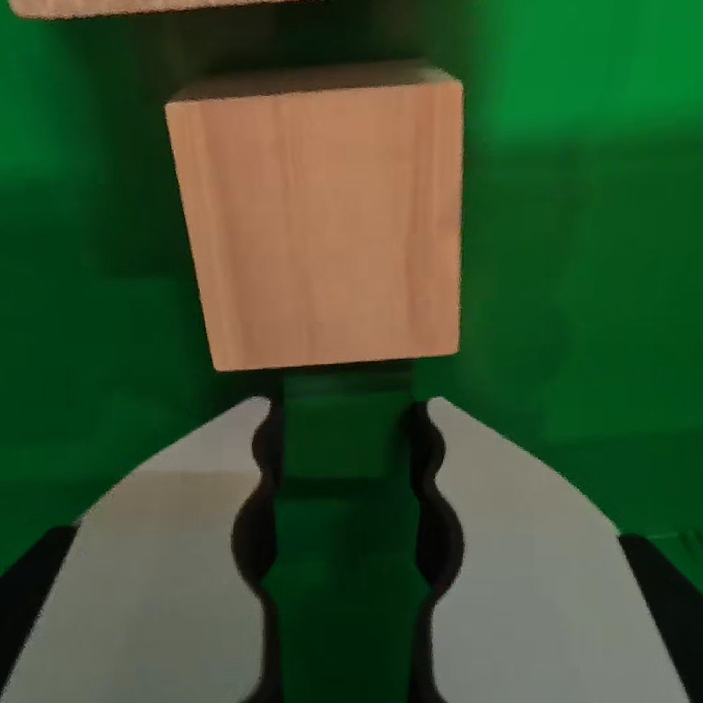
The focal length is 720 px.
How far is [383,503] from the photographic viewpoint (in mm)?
181

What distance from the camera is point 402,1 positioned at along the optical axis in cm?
13.2

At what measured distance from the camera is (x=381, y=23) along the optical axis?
0.436 ft

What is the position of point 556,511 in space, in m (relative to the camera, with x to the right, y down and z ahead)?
(0.029, 0.023, 0.098)

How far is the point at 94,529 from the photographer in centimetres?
9.2

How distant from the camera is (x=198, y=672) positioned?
7.1 centimetres

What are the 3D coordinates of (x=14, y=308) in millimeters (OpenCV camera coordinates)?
(-70, -7, 154)

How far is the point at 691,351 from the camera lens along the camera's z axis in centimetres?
16.4

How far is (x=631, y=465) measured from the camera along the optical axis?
0.179m

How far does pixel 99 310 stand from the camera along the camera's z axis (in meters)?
0.155

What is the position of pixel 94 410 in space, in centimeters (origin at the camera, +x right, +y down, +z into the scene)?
(-5.9, 1.5, 16.6)

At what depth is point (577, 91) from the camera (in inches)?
5.47
